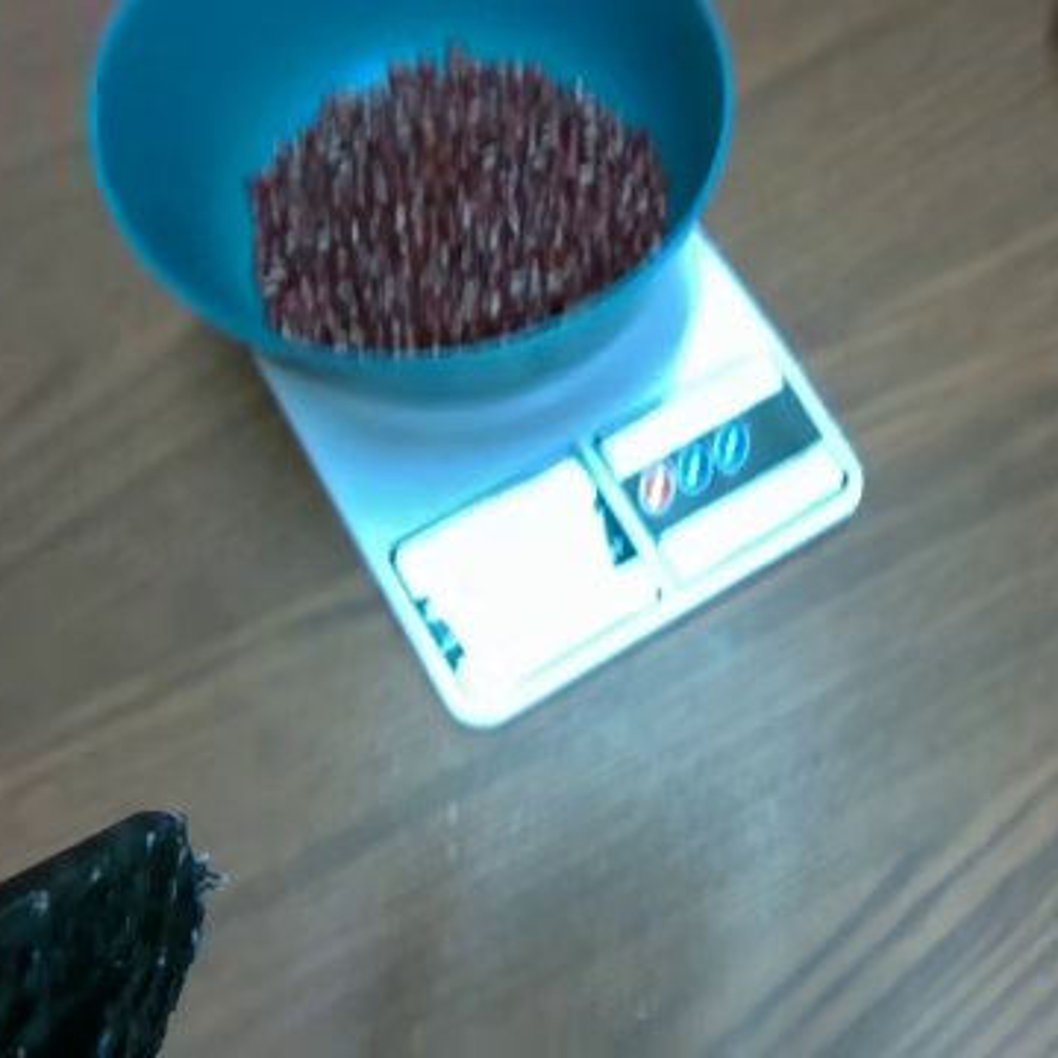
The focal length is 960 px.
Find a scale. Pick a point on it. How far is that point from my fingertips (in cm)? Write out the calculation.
Where the fingertips would meet: at (655, 869), depth ≈ 9.5 cm
Scale: at (559, 509), depth ≈ 30.2 cm
Forward = object depth - fingertip depth = 30.2 - 9.5 = 20.7 cm
Right of the fingertips ≈ -3.2 cm
Down from the fingertips ≈ -4.0 cm
Total distance = √(forward² + right² + down²) = √(20.7² + (-3.2)² + (-4.0)²) = 21.3 cm
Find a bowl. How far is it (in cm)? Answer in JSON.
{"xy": [221, 72], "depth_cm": 28.4}
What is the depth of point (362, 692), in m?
0.30
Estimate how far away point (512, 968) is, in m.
0.28
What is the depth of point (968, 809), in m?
0.30
